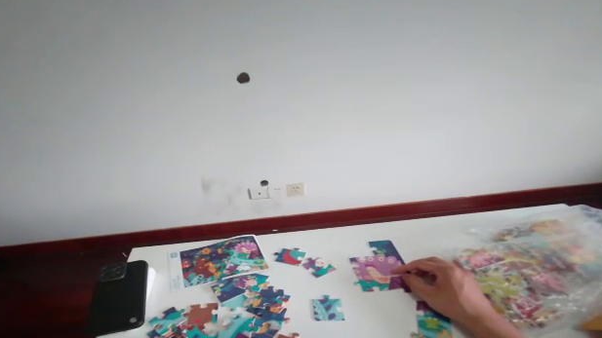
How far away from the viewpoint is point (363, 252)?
21.00 inches

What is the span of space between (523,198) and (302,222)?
3.909 ft

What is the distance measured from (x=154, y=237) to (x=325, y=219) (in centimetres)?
95.0

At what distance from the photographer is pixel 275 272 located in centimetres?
48.6

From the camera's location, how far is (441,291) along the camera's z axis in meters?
0.40

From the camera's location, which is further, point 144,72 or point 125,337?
point 144,72

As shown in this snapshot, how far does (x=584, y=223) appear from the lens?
1.611 ft

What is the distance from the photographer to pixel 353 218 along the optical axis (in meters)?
1.65

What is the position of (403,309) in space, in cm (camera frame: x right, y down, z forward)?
(15.4, 27.1, 40.7)

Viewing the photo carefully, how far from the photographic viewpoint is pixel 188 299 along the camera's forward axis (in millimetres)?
428

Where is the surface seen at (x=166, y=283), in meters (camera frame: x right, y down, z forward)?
(-0.240, 0.261, 0.468)

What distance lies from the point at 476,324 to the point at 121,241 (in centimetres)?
173.7

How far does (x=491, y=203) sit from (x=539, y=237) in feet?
4.50

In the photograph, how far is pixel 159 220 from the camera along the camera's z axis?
1485 mm

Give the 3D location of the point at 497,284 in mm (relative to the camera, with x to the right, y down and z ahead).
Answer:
(290, 223, 431)

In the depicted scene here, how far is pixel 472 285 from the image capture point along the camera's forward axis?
0.40m

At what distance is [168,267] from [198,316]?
157 mm

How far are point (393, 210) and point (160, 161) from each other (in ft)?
3.89

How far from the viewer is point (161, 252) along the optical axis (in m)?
0.56
